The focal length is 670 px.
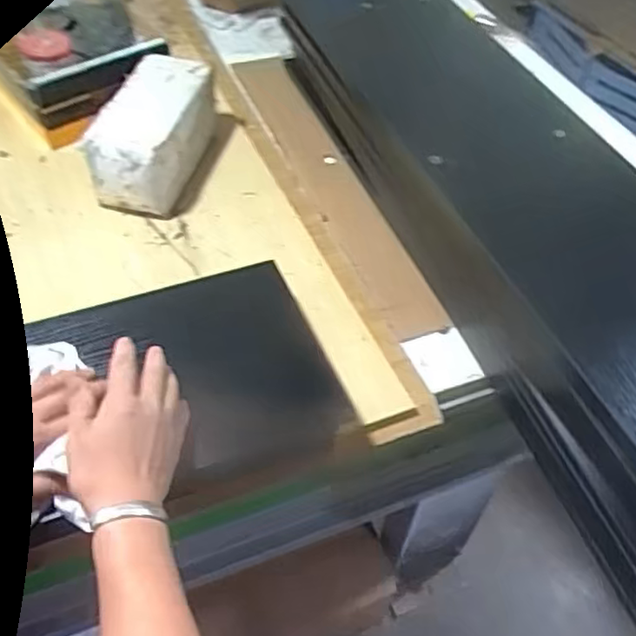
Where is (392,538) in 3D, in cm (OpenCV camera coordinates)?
(14.7, 43.6, 132.3)

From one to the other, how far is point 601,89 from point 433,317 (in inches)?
60.35

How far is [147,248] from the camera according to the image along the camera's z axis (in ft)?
2.864

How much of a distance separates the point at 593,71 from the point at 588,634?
1514mm

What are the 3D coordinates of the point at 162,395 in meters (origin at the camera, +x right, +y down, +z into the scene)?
(-0.131, 0.065, 0.560)

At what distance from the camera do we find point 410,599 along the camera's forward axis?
147.6 centimetres

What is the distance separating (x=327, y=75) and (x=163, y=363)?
0.704 metres

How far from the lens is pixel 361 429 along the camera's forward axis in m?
0.686

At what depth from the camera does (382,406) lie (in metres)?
0.711

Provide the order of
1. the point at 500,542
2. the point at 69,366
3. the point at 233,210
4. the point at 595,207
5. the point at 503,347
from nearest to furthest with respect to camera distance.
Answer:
the point at 69,366 < the point at 503,347 < the point at 595,207 < the point at 233,210 < the point at 500,542

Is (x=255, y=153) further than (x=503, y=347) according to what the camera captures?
Yes

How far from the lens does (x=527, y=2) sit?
6.964 ft

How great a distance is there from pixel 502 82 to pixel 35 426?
2.647ft

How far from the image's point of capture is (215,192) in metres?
0.944

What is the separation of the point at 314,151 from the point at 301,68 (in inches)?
10.27

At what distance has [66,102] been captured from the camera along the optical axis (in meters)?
0.964

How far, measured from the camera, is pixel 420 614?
1469 mm

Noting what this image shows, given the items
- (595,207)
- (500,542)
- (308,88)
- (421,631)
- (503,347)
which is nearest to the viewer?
(503,347)

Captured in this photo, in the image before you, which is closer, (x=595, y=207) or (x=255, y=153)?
(x=595, y=207)

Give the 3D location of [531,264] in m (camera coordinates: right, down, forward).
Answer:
(0.300, -0.075, 0.942)

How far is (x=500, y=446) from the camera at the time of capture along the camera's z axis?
884 mm

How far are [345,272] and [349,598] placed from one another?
2.257 ft

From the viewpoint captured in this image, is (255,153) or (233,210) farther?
(255,153)
